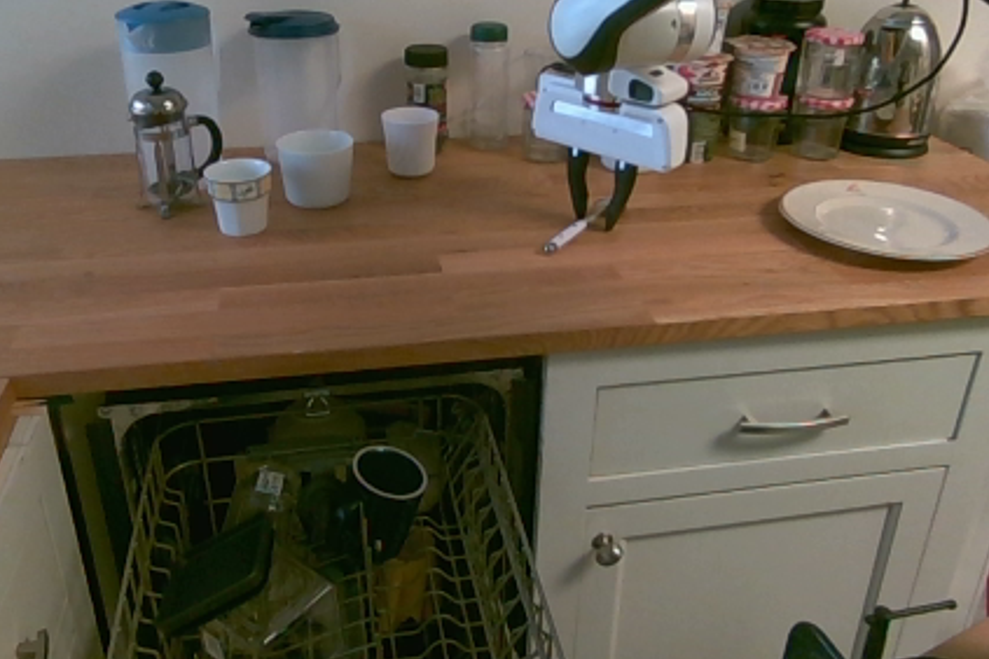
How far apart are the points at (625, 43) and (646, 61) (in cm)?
5.1
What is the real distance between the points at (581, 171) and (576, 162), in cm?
1.3
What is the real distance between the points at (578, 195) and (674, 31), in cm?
28.1
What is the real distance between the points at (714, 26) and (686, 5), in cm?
4.2
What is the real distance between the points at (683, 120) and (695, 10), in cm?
15.0
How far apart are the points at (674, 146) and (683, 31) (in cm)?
15.0
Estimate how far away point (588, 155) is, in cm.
116.7
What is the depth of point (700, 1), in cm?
95.7
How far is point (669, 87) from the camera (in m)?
1.046
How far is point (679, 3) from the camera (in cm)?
94.8
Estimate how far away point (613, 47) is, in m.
0.926
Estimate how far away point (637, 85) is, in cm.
104.5
